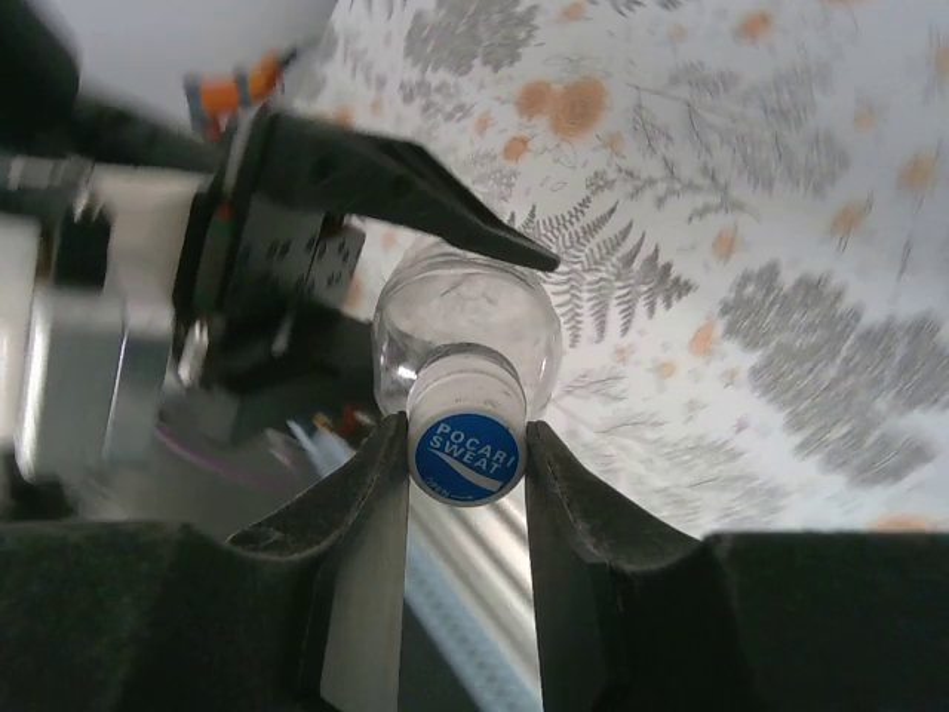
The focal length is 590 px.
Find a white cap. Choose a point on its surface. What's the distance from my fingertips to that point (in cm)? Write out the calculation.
Where the fingertips would meet: pixel (470, 428), depth: about 14.9 cm
White cap: pixel (466, 407), depth: about 13.4 cm
Ahead = object depth - fingertip depth = 13.4 - 14.9 = -1.5 cm
Right of the fingertips: about -0.1 cm
Down from the fingertips: about -0.7 cm
Straight-line distance = sqrt(ahead^2 + right^2 + down^2) = sqrt((-1.5)^2 + (-0.1)^2 + (-0.7)^2) = 1.7 cm
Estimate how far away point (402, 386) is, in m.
0.183
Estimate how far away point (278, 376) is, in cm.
19.0
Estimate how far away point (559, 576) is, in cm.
3.3
